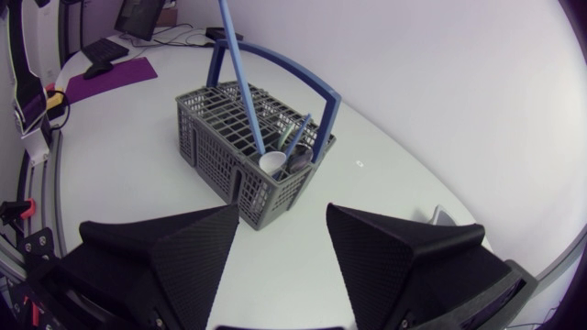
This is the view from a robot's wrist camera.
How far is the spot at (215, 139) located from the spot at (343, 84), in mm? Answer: 625 mm
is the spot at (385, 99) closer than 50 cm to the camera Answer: no
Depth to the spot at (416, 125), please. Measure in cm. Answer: 59.3 cm
